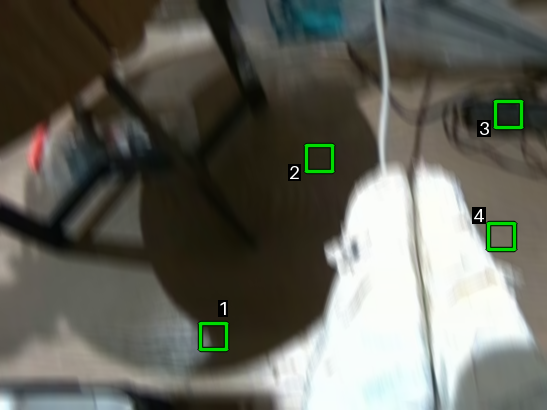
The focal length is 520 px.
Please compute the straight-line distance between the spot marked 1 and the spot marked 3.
50.2 cm
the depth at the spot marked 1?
68.8 cm
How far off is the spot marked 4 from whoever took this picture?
62.8 cm
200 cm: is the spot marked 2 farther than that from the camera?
no
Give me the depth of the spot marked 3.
67.1 cm
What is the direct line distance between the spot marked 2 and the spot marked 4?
27.2 cm
